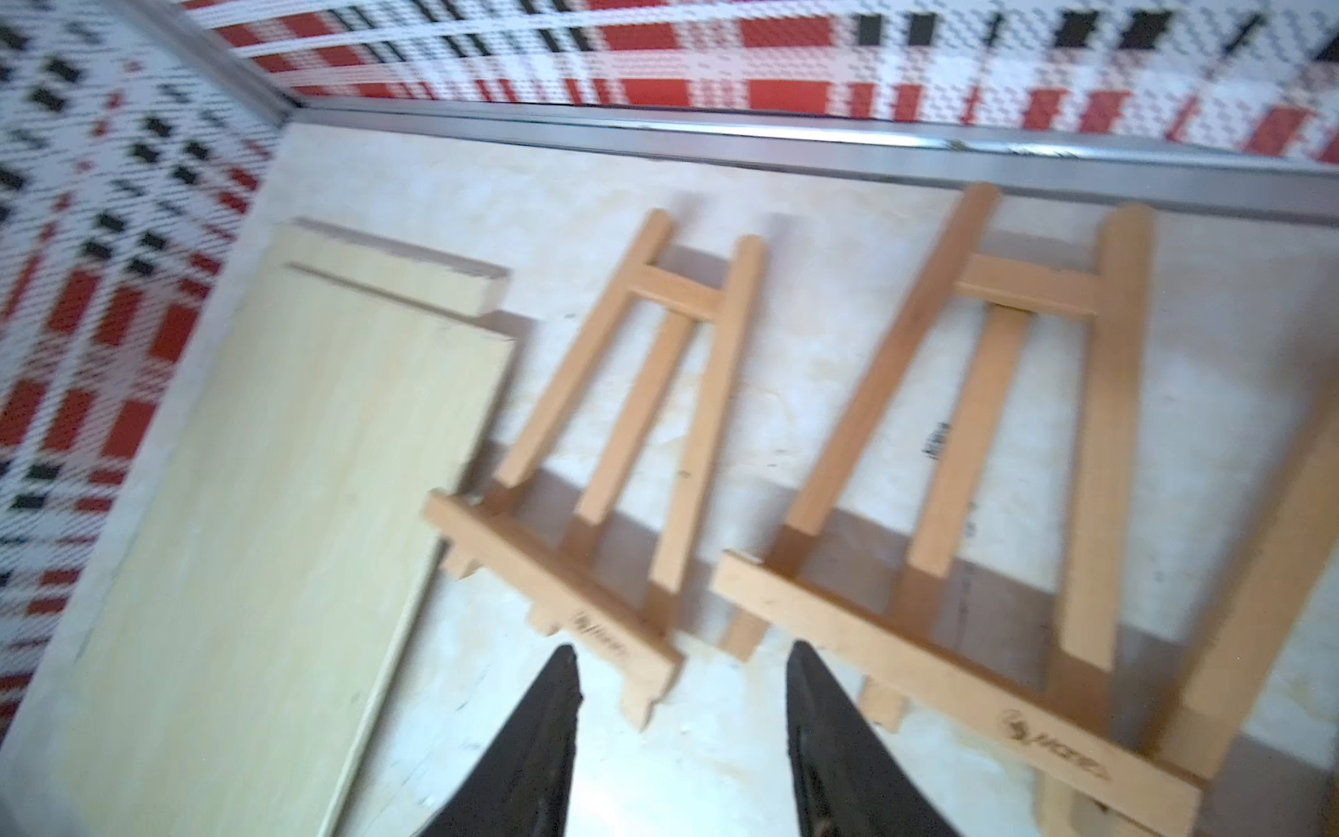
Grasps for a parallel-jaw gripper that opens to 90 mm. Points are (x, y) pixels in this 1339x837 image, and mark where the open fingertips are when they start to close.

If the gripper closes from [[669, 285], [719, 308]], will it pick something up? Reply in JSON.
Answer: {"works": false, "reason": "too_narrow"}

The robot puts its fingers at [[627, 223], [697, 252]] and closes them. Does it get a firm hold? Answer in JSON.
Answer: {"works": false, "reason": "off_balance"}

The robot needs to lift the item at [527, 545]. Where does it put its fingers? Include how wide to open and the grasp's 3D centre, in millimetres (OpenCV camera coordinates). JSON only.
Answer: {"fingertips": [[617, 404], [667, 428]], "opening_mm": 41, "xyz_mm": [-22, 3, 322]}

